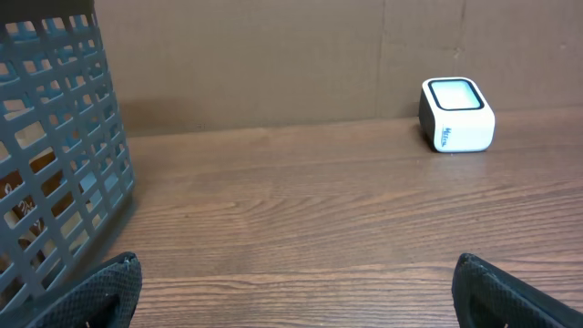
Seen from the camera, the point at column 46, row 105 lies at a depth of 22.5 cm.
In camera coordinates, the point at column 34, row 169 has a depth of 22.2 cm.
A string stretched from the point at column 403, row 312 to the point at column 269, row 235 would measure 16.2 cm.
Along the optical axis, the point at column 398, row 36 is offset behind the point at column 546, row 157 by 10.2 cm.
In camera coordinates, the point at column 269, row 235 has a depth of 35.0 cm.
